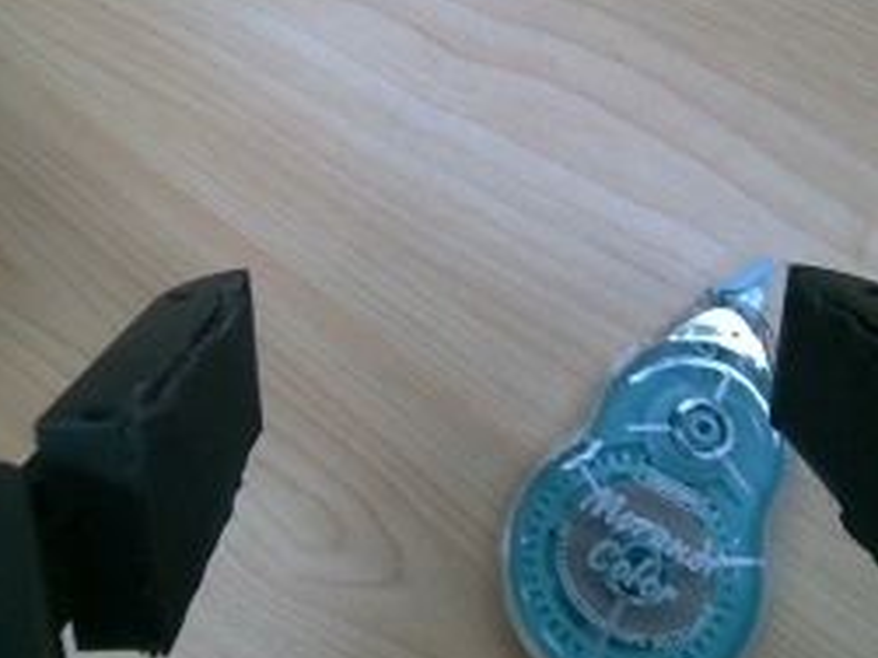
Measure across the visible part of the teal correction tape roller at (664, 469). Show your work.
True size ~ 4.8 cm
Endpoints: (536, 469), (781, 469)
Size in the image = 781 - 536 = 245 px
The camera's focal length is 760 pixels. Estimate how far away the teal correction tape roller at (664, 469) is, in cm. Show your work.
Depth = focal length * true size / size in the image = 760 * 4.8 / 245 = 14.9 cm
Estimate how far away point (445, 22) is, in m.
0.198
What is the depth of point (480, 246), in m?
0.177
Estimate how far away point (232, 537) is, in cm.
15.7
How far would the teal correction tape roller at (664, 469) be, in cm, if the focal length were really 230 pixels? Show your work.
Depth = focal length * true size / size in the image = 230 * 4.8 / 245 = 4.5 cm
